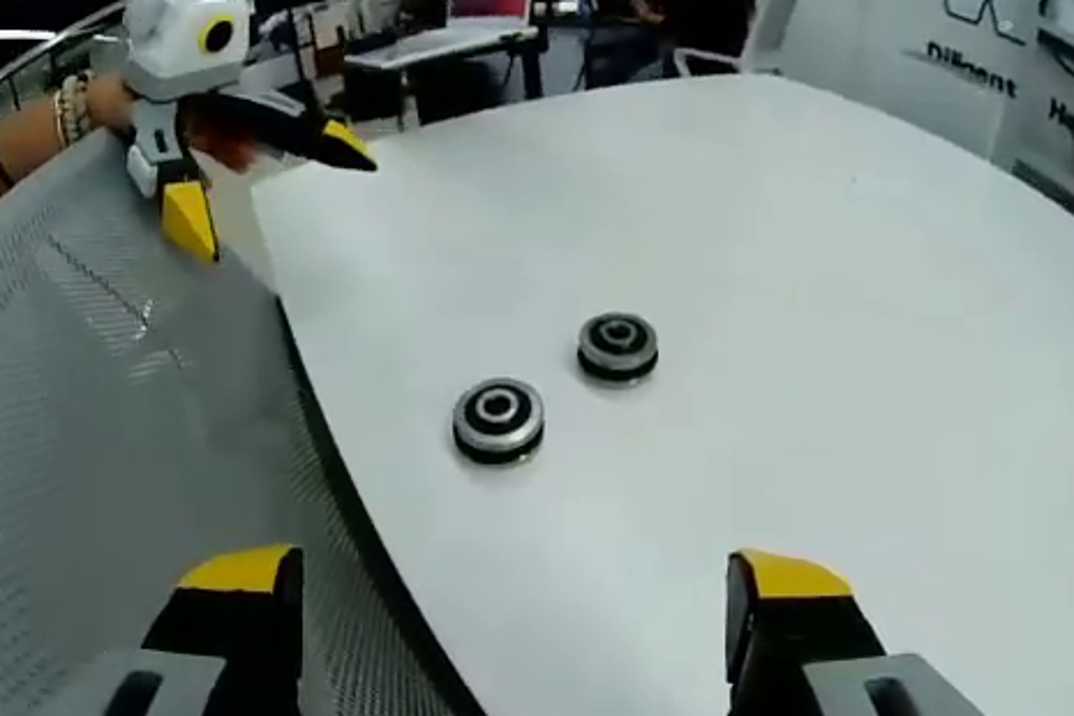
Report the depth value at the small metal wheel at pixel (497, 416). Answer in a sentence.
The distance from the camera to the small metal wheel at pixel (497, 416) is 218 mm.
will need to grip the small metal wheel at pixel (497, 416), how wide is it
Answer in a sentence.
The true width of the small metal wheel at pixel (497, 416) is 42 mm.
